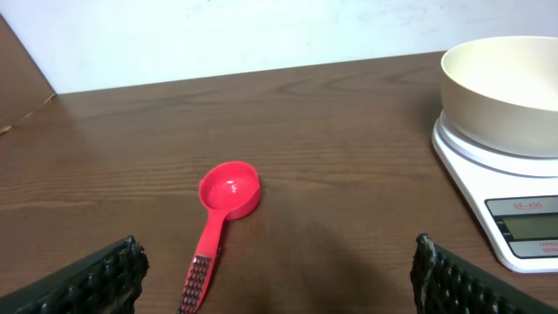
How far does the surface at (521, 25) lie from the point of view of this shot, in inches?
21.4

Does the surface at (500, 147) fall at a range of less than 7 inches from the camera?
no

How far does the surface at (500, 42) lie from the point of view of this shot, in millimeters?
327

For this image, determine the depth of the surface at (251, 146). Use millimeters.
401

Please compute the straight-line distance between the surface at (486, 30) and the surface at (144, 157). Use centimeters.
66.4

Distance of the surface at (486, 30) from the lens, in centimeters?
54.8

